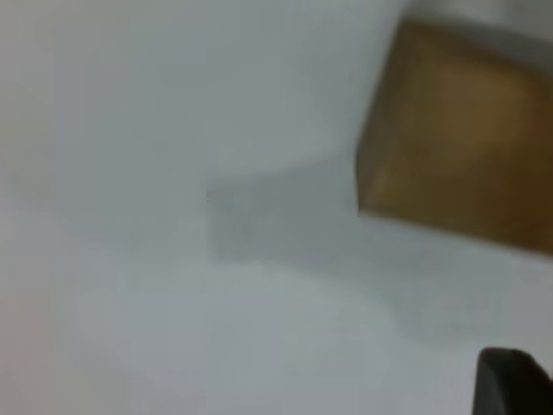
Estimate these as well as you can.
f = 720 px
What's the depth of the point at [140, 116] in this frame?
About 158 millimetres from the camera.

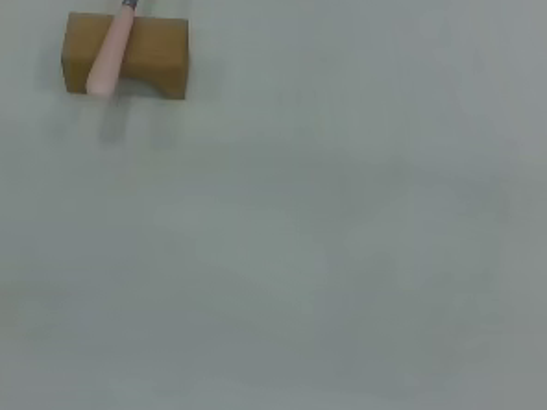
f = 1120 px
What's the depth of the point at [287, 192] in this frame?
About 536 millimetres from the camera.

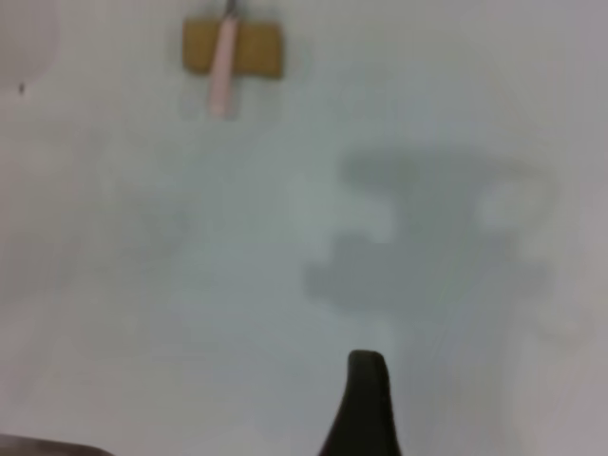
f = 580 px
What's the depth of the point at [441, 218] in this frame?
About 390 millimetres from the camera.

